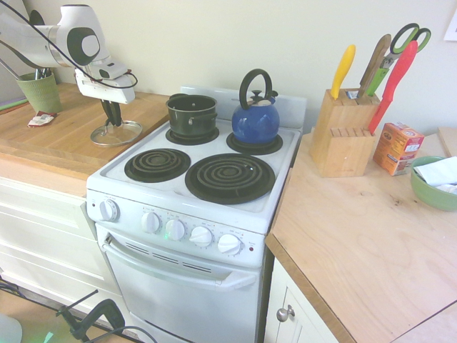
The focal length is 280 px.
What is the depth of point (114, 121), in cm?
90.9
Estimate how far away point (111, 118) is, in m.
0.909
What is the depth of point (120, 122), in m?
0.922
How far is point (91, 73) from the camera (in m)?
0.780
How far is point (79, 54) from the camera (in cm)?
67.0
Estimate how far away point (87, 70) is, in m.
0.776
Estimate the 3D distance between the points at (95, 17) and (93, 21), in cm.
1.5
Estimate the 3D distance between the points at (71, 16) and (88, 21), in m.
0.041
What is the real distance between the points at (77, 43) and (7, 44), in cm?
14.9
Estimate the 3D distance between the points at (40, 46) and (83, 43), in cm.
9.6
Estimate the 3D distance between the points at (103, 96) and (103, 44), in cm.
14.9
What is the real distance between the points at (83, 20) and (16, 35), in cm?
15.0
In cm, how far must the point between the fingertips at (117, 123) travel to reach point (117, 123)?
1.8
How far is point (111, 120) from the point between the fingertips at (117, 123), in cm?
2.3
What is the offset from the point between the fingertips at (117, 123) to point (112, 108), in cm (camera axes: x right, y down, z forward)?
0.6, -3.8, -5.4
